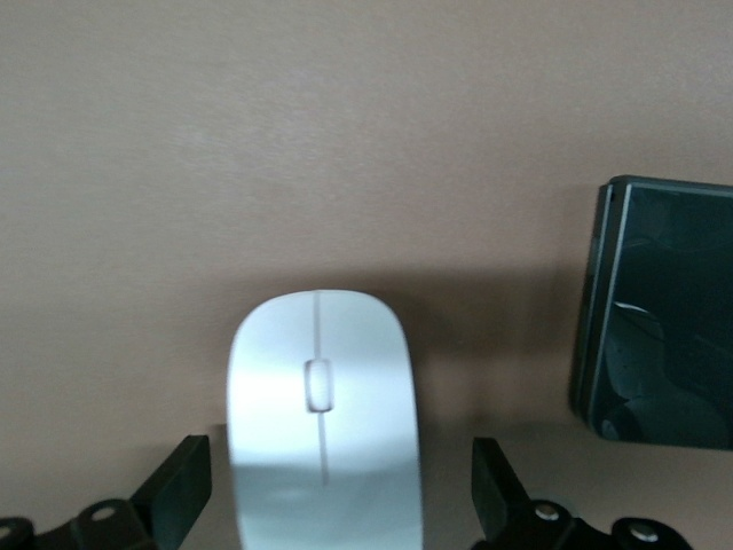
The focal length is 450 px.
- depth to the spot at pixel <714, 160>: 14.8 centimeters
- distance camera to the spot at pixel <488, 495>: 12.7 centimeters
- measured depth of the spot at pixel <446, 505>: 16.3 centimeters
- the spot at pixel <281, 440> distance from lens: 13.6 centimeters
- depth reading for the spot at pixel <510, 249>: 15.1 centimeters
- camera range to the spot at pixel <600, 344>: 14.1 centimeters
